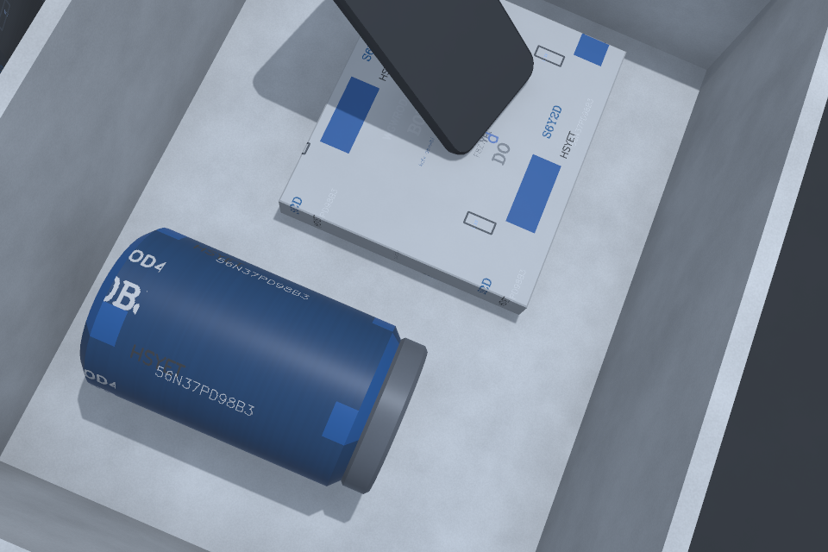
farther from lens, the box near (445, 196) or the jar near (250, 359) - the box
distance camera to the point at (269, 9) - 20.1 in
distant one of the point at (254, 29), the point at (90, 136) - the point at (254, 29)
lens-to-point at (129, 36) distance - 14.9 in
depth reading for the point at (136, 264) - 15.0 in
